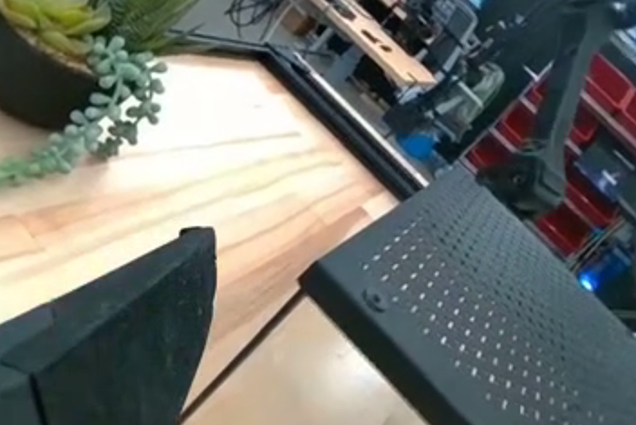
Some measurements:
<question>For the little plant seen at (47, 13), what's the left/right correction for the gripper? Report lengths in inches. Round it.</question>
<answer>8 in left</answer>
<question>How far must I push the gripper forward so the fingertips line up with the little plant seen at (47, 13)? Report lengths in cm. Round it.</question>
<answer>25 cm</answer>
